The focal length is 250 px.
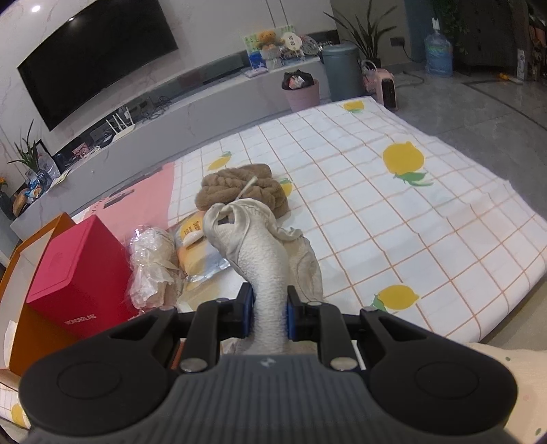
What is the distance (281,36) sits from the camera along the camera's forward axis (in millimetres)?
1435

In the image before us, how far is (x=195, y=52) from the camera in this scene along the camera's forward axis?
1420 millimetres

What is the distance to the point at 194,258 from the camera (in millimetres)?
304

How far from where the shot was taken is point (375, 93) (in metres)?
1.452

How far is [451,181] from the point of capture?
30.0 cm

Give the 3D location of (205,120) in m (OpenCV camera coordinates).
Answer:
(-0.424, -0.725, 1.554)

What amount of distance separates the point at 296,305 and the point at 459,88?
227.0cm

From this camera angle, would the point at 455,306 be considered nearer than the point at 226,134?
Yes

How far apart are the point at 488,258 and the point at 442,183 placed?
13.4 centimetres

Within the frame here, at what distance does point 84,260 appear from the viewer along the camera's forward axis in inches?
9.20

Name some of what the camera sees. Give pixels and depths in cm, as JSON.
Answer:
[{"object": "cream cloth", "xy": [263, 270], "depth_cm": 12.8}, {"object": "lemon-print mattress", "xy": [410, 218], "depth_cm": 28.2}]

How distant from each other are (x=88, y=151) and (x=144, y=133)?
638 mm

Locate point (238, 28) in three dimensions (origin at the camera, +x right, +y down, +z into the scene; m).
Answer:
(-0.218, -1.400, 1.365)

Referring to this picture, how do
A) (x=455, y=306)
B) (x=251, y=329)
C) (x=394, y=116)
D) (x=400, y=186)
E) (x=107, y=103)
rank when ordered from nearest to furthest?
(x=251, y=329) < (x=455, y=306) < (x=400, y=186) < (x=394, y=116) < (x=107, y=103)

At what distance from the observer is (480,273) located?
205 millimetres

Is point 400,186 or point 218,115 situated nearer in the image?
point 400,186

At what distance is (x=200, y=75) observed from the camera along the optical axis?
1.554 m

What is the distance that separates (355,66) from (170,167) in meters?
1.366
